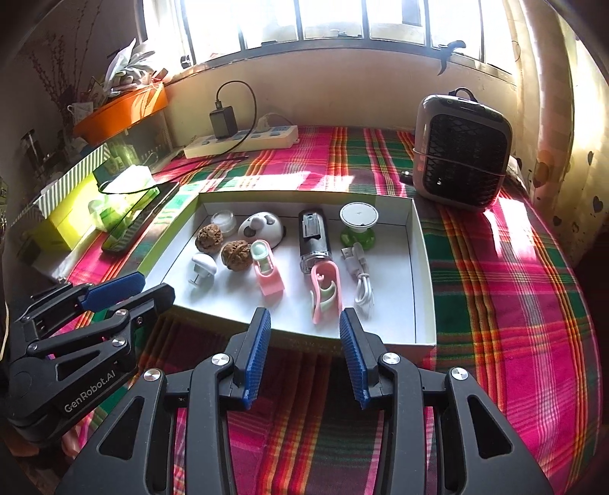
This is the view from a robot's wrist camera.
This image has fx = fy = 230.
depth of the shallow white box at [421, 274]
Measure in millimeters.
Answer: ~161 millimeters.
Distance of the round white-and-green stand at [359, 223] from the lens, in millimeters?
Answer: ~192 millimeters.
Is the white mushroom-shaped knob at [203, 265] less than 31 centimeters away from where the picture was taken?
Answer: Yes.
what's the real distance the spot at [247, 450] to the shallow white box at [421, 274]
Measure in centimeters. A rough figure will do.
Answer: ~18 centimeters.
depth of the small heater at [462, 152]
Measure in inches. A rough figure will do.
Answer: ~7 inches.
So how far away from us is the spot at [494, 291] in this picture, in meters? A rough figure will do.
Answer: ~0.16 meters.
